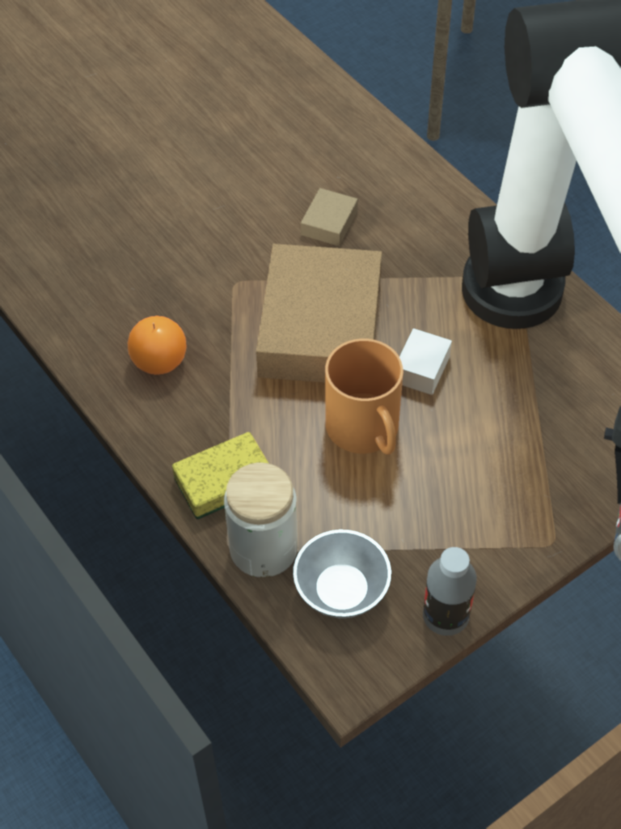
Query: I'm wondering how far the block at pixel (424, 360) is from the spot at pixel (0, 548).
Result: Best guess: 57 cm.
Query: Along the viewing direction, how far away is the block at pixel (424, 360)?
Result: The depth is 169 cm.
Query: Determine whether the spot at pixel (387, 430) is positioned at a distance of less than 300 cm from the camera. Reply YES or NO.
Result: YES
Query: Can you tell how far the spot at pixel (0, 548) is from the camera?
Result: That's 162 cm.
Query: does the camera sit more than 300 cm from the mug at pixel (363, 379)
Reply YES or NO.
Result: NO
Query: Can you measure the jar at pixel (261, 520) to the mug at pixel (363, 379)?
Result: Estimated: 30 cm.
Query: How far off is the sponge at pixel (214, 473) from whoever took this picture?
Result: 160 cm from the camera.
